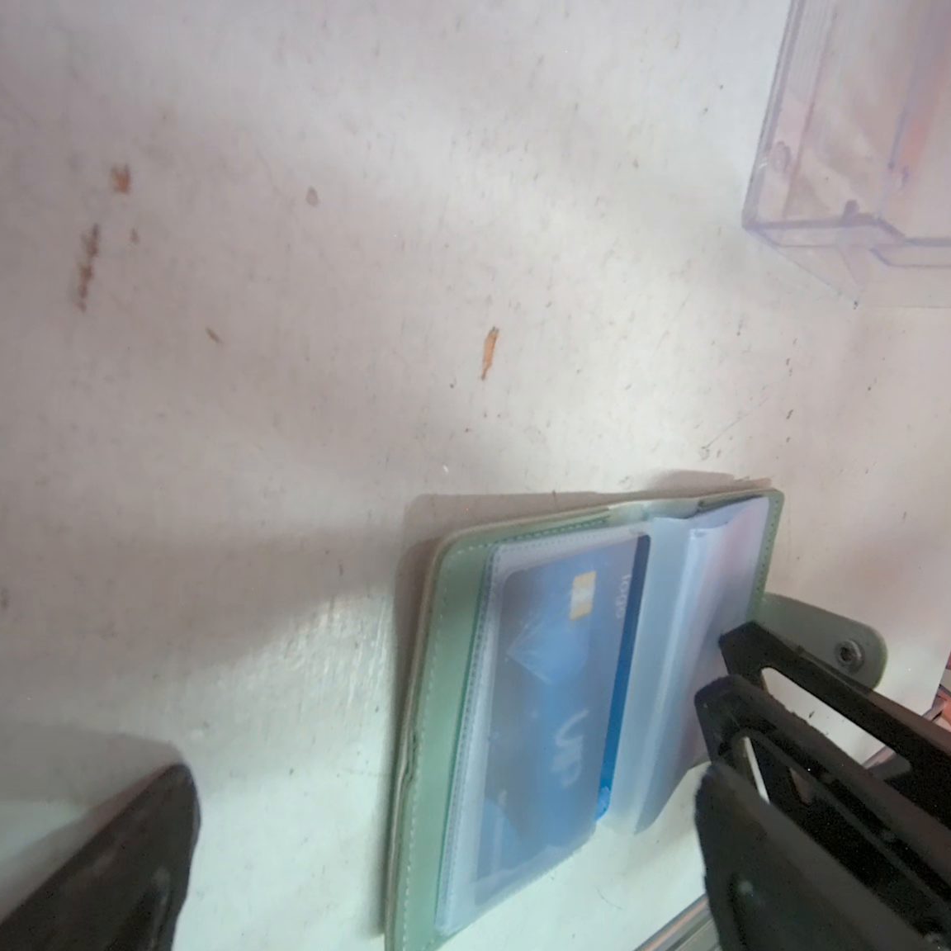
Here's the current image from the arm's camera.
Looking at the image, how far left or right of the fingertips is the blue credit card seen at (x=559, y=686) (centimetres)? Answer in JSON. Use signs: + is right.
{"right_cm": 3.2}
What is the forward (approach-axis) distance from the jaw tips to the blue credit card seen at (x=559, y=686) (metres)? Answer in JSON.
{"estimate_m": 0.051}
